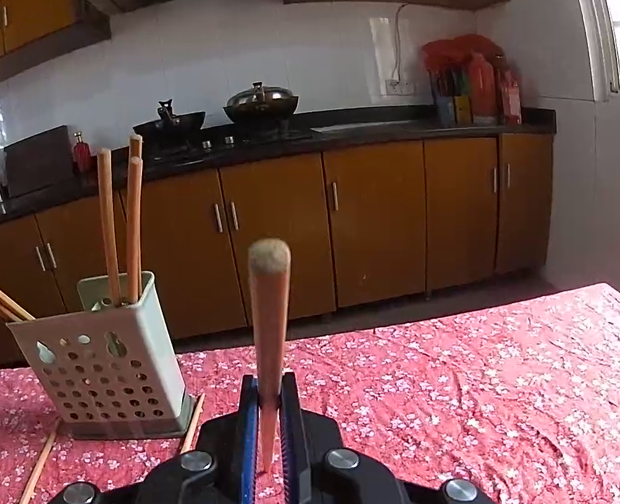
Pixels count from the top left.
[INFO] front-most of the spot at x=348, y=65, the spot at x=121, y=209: spot at x=121, y=209
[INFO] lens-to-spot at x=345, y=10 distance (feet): 5.7
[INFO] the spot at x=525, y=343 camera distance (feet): 1.3
